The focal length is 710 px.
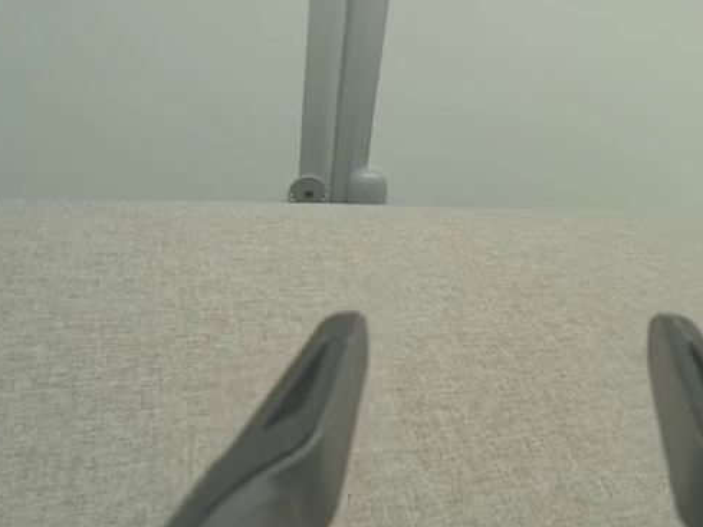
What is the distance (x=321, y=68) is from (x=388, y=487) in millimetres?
532

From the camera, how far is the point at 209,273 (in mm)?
312

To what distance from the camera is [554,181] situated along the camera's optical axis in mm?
806

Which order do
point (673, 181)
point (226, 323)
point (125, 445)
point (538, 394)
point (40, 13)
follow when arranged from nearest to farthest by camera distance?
point (125, 445), point (538, 394), point (226, 323), point (40, 13), point (673, 181)

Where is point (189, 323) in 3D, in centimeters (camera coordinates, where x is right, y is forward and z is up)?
(-5.9, 27.7, -2.3)

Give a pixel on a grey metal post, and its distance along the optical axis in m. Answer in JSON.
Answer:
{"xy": [361, 7], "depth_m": 0.665}

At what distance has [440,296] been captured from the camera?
31.2 centimetres

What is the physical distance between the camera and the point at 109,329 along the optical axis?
0.270 meters

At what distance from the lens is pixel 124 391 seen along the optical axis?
24.1cm

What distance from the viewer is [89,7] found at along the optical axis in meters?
0.614

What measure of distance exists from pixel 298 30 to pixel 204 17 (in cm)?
7.9

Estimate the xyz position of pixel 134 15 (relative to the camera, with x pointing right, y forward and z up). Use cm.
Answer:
(-17.3, 62.3, 20.3)

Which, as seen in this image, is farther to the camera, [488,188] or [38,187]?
[488,188]

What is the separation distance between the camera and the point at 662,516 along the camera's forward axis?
20.8cm

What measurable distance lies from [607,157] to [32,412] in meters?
0.720

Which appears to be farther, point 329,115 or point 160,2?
point 329,115

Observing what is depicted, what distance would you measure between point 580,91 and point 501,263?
477mm

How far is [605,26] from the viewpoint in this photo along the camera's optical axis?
0.718 m
